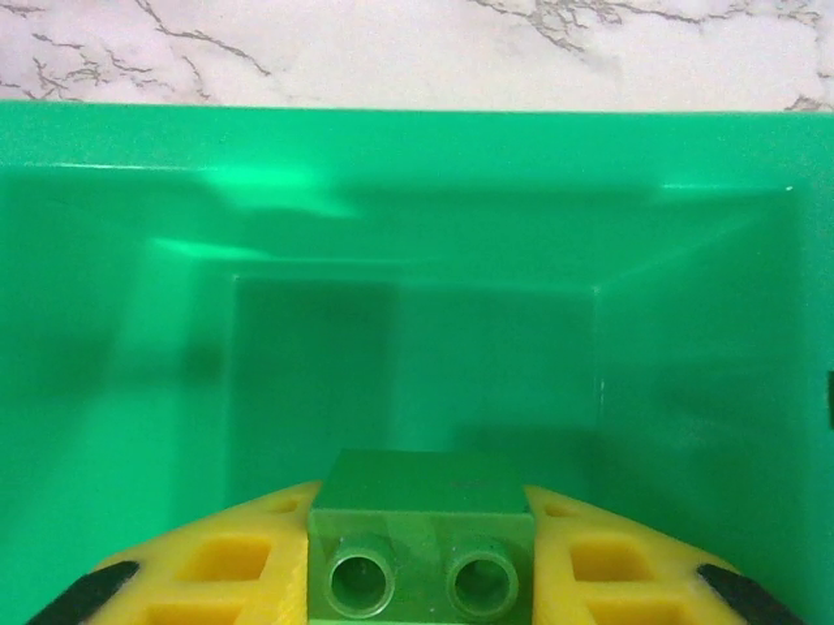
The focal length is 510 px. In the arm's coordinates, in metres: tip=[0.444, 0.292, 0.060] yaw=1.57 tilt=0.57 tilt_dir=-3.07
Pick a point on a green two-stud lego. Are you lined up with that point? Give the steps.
Green two-stud lego: pixel (420, 541)
Going straight down, the gripper lands at: (420, 514)
Offset right in the picture ≈ 0.001 m
Offset up in the picture ≈ 0.002 m
Picture right, in the arm's axes = (cos(yaw), sin(yaw)) = (cos(1.57), sin(1.57)) = (0.001, 1.000)
Picture up, in the arm's axes = (-sin(yaw), cos(yaw)) = (-1.000, 0.001)
Move = offset right × picture right + offset up × picture up = 0.001 × (0.001, 1.000) + 0.002 × (-1.000, 0.001) = (-0.002, 0.001) m
Goal = tip + move = (0.444, 0.292) + (-0.002, 0.001) = (0.442, 0.293) m
Distance to move = √((-0.002)² + 0.001²) = 0.002 m
Lined up (within 0.02 m)? 0.002 < 0.02, so yes
